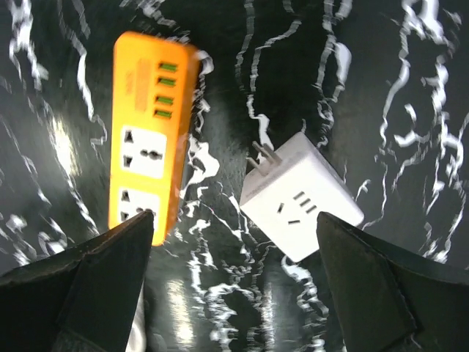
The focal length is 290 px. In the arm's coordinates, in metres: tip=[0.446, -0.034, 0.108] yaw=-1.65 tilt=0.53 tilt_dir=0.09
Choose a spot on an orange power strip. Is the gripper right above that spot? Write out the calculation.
Orange power strip: at (155, 69)
Going straight down, the gripper lands at: (246, 162)
Error right in the image ~ -0.057 m
Error up in the image ~ 0.074 m
Image right, in the arm's axes = (cos(yaw), sin(yaw)) = (cos(-1.65), sin(-1.65)) = (-0.079, -0.997)
Image up, in the arm's axes = (-sin(yaw), cos(yaw)) = (0.997, -0.079)
Move = error right * image right + error up * image up = -0.057 * (-0.079, -0.997) + 0.074 * (0.997, -0.079) = (0.078, 0.051) m
Goal = tip + move = (0.446, -0.034) + (0.078, 0.051) = (0.524, 0.017) m
Distance to move = sqrt(0.078**2 + 0.051**2) = 0.093 m
Lined up (within 0.02 m)? 0.093 >= 0.02, so no
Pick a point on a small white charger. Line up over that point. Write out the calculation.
Small white charger: at (294, 185)
Going straight down, the gripper lands at: (246, 162)
Error right in the image ~ 0.034 m
Error up in the image ~ 0.004 m
Image right, in the arm's axes = (cos(yaw), sin(yaw)) = (cos(-1.65), sin(-1.65)) = (-0.079, -0.997)
Image up, in the arm's axes = (-sin(yaw), cos(yaw)) = (0.997, -0.079)
Move = error right * image right + error up * image up = 0.034 * (-0.079, -0.997) + 0.004 * (0.997, -0.079) = (0.001, -0.034) m
Goal = tip + move = (0.446, -0.034) + (0.001, -0.034) = (0.447, -0.068) m
Distance to move = sqrt(0.001**2 + (-0.034)**2) = 0.034 m
Lined up before moving (within 0.02 m)? 0.034 >= 0.02, so no
